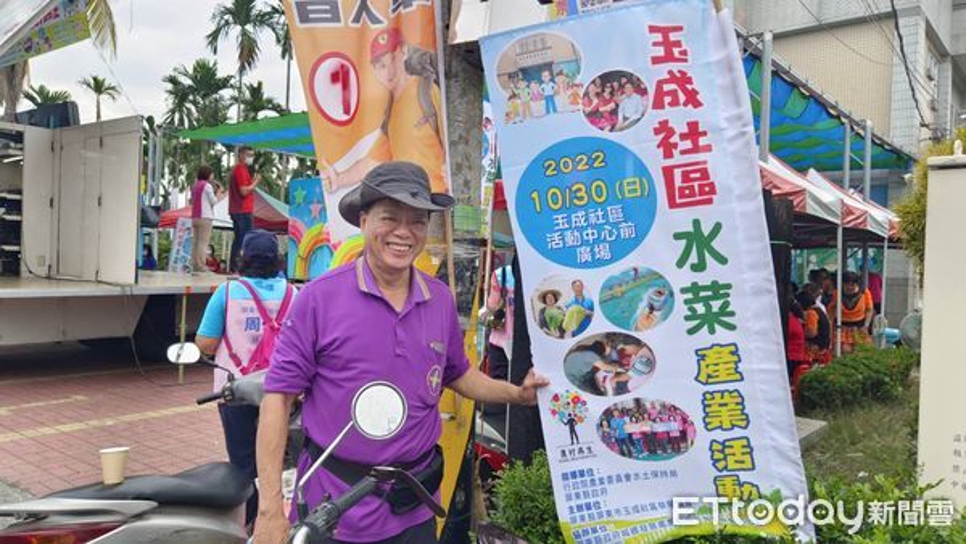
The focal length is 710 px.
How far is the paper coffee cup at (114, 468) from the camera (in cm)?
244.3
